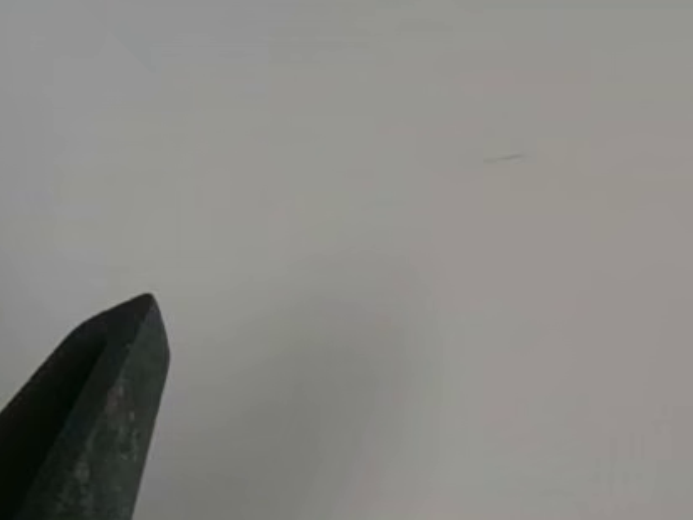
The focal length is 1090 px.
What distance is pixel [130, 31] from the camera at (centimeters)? 31.1 cm
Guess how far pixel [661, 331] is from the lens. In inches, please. 10.7 in
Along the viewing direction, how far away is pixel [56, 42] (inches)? 12.3 in
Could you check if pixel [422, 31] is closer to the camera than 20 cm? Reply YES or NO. NO
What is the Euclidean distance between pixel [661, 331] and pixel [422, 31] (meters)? 0.105 m
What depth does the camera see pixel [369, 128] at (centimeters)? 29.6 cm
